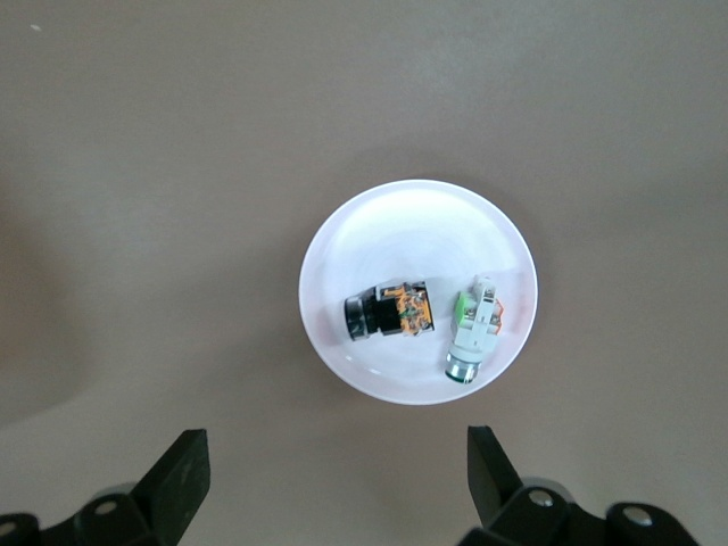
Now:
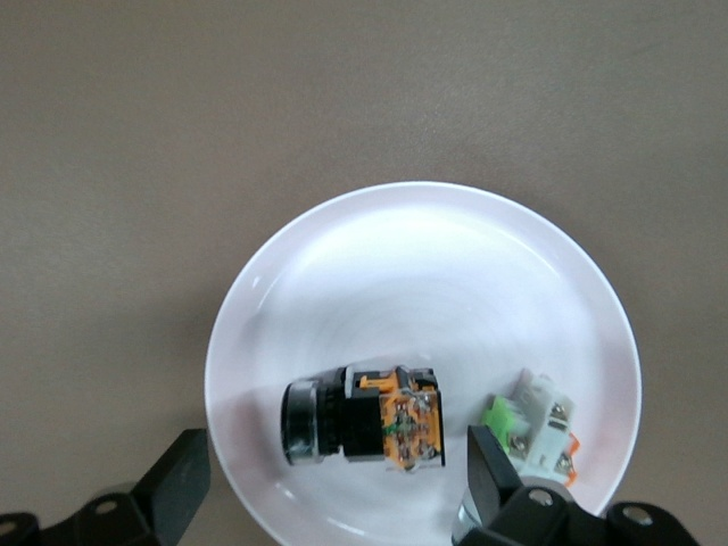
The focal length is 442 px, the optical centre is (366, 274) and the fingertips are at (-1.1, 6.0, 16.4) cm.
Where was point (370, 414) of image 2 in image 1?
[391, 308]
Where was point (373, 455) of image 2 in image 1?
[396, 329]
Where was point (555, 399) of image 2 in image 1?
[486, 287]
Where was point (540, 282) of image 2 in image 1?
[479, 225]
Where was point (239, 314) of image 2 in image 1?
[312, 264]
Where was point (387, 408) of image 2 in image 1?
[400, 304]
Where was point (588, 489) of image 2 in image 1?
[515, 336]
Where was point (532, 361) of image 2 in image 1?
[478, 269]
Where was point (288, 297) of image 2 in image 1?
[338, 251]
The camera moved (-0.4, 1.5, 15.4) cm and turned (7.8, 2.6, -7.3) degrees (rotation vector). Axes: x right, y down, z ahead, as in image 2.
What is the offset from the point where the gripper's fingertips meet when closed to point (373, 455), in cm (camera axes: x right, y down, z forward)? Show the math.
Match in image 1: (396, 329)
Lens distortion: small
Without the rotation = (396, 329) rotated by (-7.8, -2.6, 7.3) degrees = (365, 393)
Disparity in y = 393 - 455 = -62 px
Pixels from centre = 393 - 274 = 119 px
Depth = (focal length × move down - pixels from centre × move ahead) / disparity = (442 × 1.5 - 119 × 15.4) / (-62) = (663 - 1832.6) / (-62) = -1169.6 / (-62) = 18.9 cm
Right of the camera = (x - centre x) × depth / focal length = (373 - 366) × 18.9 / 442 = 0.3 cm
Down from the camera = (y - centre y) × depth / focal length = (455 - 274) × 18.9 / 442 = 7.7 cm
Offset = (right, down, depth) - fingertips = (0.3, 7.7, 18.9) - (-1.1, 6.0, 16.4) = (1.4, 1.7, 2.5) cm
Between the fingers? no
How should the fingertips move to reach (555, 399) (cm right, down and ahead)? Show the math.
Match in image 1: (486, 287)
Lens distortion: small
Without the rotation = (486, 287) rotated by (-7.8, -2.6, 7.3) degrees = (460, 361)
Disparity in x = 460 - 555 = -95 px
Pixels from centre = 460 - 366 = 94 px
Depth = (focal length × move right - pixels from centre × move ahead) / disparity = (442 × (-0.4) - 94 × 15.4) / (-95) = (-176.8 - 1447.6) / (-95) = -1624.4 / (-95) = 17.1 cm
Right of the camera = (x - centre x) × depth / focal length = (555 - 366) × 17.1 / 442 = 7.3 cm
Down from the camera = (y - centre y) × depth / focal length = (399 - 274) × 17.1 / 442 = 4.8 cm
Offset = (right, down, depth) - fingertips = (7.3, 4.8, 17.1) - (-1.1, 6.0, 16.4) = (8.4, -1.2, 0.7) cm
Between the fingers? no
